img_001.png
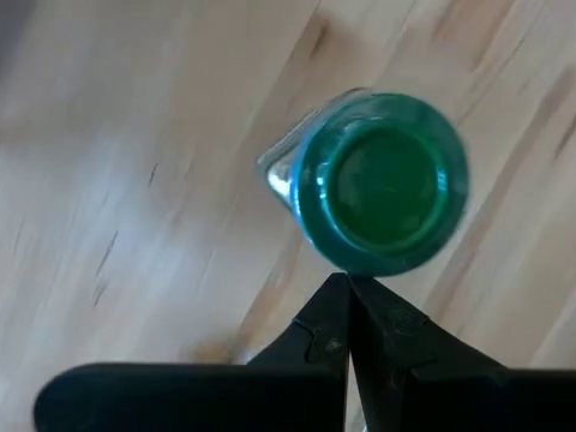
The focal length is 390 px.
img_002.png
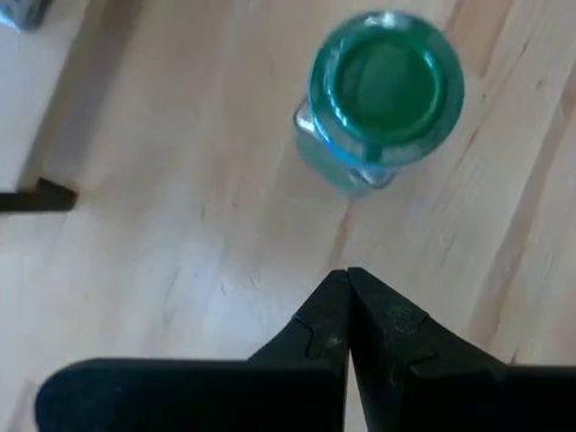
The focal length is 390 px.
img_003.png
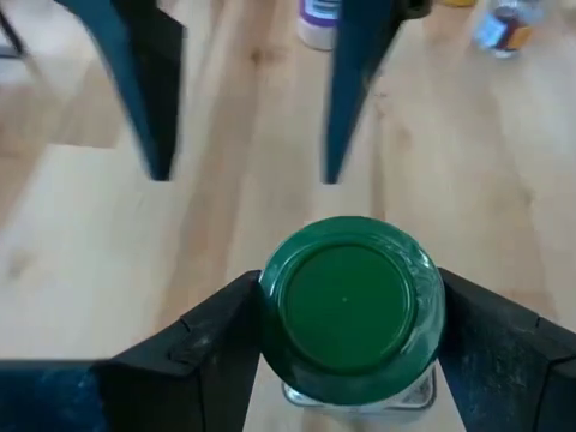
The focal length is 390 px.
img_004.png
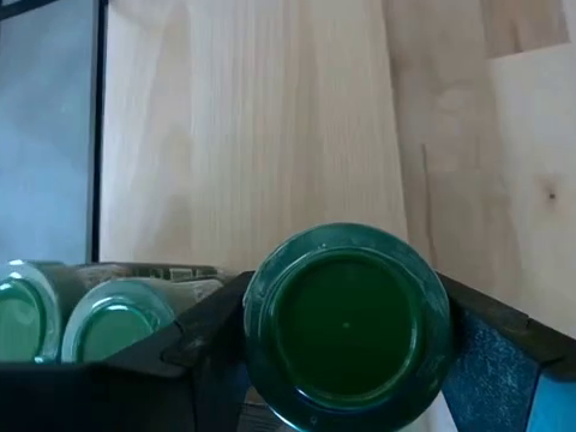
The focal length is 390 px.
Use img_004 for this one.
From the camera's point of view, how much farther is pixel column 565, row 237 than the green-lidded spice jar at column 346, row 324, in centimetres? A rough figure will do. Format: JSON {"result_cm": 13}
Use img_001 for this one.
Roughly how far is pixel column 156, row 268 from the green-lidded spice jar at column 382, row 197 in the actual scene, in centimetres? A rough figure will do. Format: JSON {"result_cm": 14}
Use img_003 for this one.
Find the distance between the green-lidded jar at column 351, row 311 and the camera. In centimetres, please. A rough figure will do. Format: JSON {"result_cm": 9}
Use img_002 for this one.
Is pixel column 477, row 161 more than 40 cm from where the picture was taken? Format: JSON {"result": false}
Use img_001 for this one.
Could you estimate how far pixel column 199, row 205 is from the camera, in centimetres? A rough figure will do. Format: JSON {"result_cm": 19}
